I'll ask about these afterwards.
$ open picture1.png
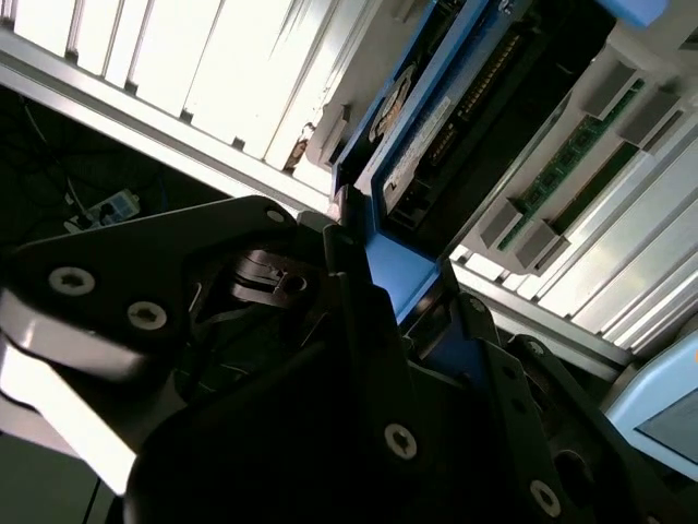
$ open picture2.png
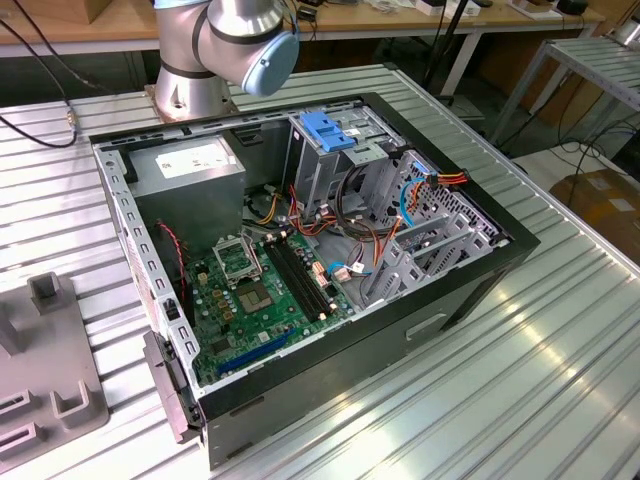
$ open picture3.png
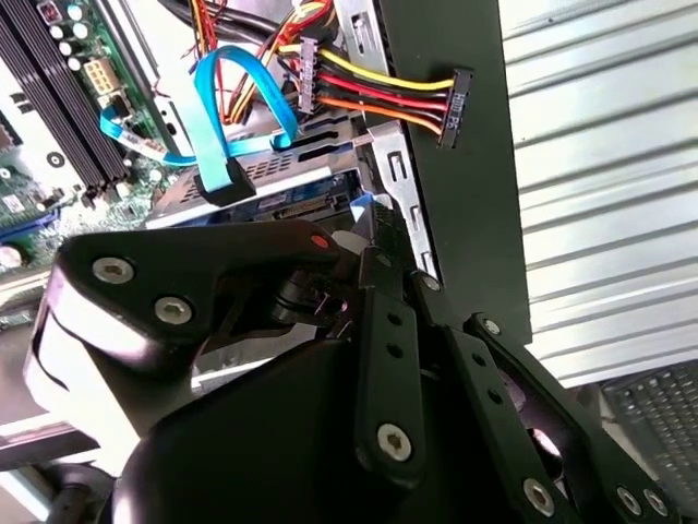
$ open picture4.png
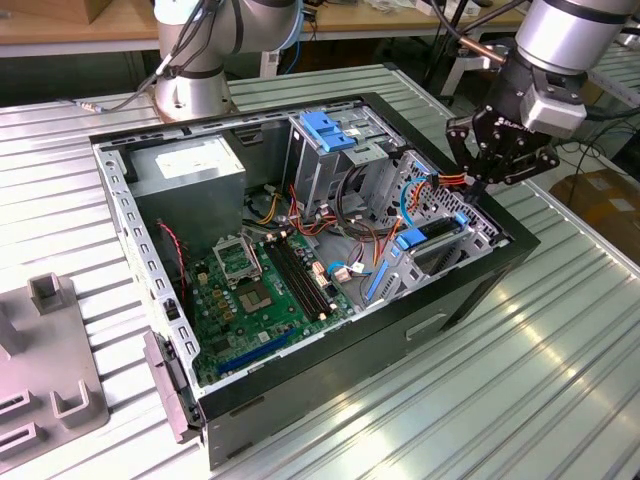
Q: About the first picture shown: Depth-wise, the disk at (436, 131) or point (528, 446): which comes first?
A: Point (528, 446).
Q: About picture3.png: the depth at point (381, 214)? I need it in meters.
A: 0.154 meters.
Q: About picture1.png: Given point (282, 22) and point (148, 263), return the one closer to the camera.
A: Point (148, 263).
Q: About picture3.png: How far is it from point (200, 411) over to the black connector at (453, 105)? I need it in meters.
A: 0.112 meters.
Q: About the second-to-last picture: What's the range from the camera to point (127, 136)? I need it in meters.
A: 0.251 meters.
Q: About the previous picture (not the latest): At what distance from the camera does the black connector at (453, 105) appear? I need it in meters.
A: 0.132 meters.
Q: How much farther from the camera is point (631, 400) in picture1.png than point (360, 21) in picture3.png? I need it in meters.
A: 0.256 meters.
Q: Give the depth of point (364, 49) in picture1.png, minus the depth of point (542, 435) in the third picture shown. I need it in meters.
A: 0.173 meters.
